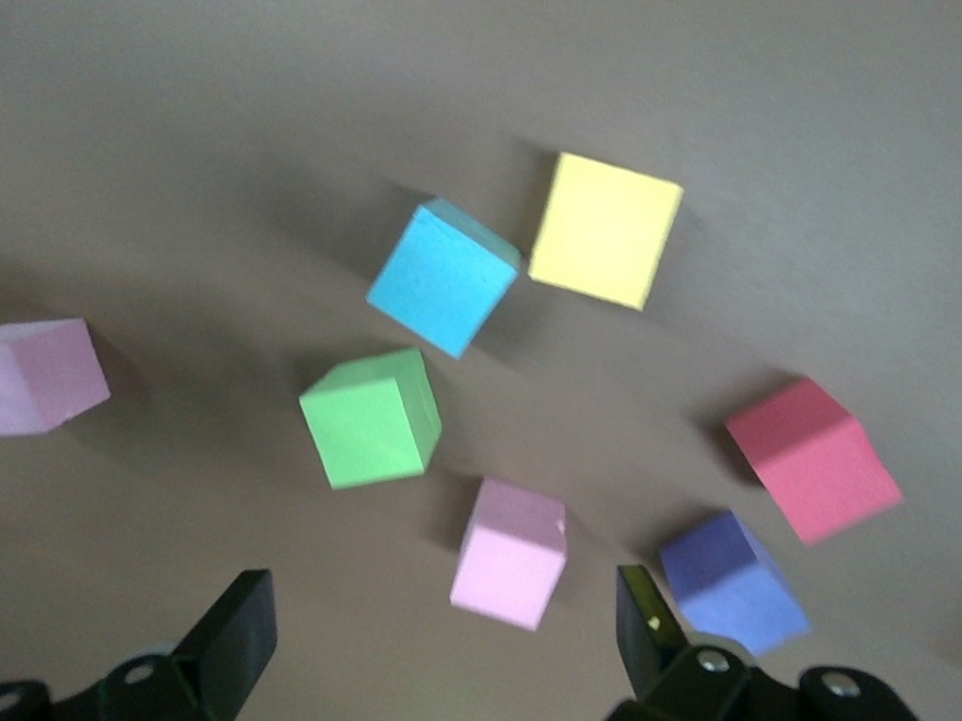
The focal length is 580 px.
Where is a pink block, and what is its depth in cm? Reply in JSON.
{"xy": [516, 547], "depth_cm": 35.6}
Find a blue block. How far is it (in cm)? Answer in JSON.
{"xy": [448, 271], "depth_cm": 30.1}
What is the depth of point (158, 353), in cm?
39.7
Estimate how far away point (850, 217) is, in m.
0.327
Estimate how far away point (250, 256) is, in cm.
36.8
